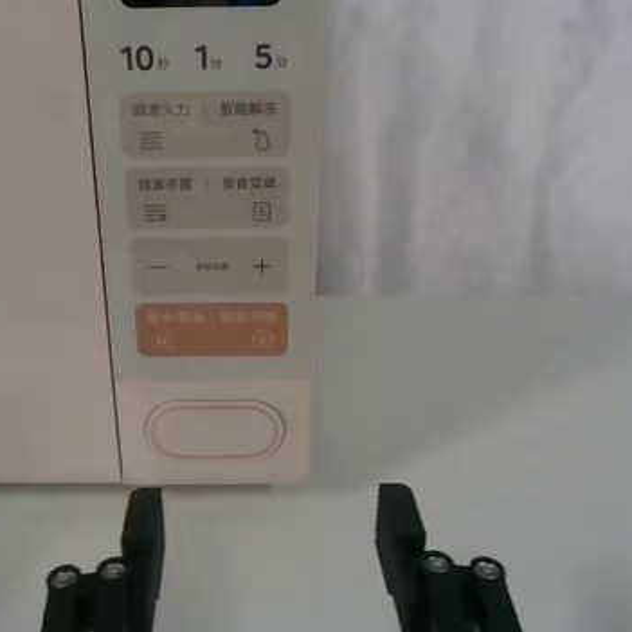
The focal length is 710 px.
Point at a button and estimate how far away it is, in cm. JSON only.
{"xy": [215, 431], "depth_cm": 29.1}
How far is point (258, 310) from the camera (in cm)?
26.9
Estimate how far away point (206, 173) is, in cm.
25.0
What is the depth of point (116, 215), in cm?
25.6
